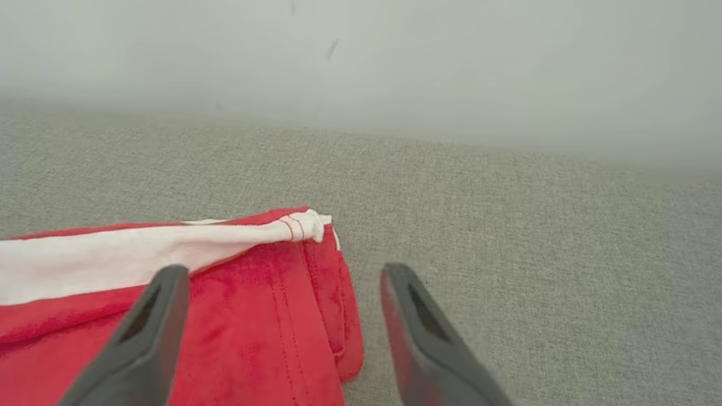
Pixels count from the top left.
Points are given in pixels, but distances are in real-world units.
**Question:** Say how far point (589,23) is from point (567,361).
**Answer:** 10.4 inches

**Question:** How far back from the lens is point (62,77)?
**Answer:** 18.0 inches

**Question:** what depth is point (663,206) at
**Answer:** 11.6 inches

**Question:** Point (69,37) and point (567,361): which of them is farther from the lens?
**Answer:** point (69,37)

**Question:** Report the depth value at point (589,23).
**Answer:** 14.7 inches

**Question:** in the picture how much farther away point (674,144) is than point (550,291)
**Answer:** 7.5 inches

